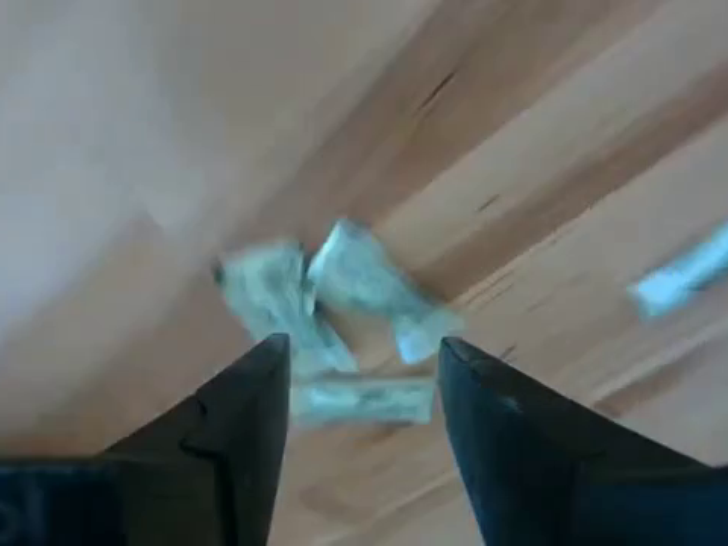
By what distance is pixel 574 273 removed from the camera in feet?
0.626

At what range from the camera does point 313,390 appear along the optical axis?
8.09 inches

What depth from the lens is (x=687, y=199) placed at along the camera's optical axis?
18.0 cm

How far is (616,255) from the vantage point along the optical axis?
0.189m

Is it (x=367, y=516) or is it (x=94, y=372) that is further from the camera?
(x=367, y=516)

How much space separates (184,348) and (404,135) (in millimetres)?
115

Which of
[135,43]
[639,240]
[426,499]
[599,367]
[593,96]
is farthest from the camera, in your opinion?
[426,499]

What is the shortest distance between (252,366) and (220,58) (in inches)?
3.86

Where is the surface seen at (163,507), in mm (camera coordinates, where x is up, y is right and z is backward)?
(-21, -18, -42)

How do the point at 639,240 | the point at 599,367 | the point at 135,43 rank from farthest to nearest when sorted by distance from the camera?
the point at 599,367 > the point at 639,240 > the point at 135,43

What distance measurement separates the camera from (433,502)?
0.252 metres

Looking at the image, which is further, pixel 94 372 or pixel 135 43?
pixel 94 372

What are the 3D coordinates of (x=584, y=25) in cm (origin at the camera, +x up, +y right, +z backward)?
(7.2, 6.4, -14.8)

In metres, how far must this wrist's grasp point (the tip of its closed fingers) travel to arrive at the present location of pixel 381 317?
0.081

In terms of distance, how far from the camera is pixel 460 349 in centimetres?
10.1

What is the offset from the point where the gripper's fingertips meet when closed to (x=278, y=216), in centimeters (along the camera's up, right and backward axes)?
(3.9, -3.1, -5.7)

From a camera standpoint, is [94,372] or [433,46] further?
[94,372]

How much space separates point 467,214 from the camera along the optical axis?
17.4 cm

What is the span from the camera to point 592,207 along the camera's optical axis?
0.178 meters

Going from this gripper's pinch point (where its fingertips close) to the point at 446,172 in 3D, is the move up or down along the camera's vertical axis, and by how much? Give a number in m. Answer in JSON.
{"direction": "up", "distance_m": 0.053}

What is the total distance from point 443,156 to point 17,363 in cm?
18.1

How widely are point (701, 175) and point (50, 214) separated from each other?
22.1 cm

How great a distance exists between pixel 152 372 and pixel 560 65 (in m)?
0.182

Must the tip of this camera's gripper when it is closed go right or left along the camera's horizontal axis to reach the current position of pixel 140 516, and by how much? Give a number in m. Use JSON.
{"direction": "left", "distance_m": 0.020}

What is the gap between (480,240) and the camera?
179 millimetres

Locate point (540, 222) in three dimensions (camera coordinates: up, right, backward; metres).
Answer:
(0.018, 0.062, -0.178)

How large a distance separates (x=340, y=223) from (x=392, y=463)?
4.99 inches
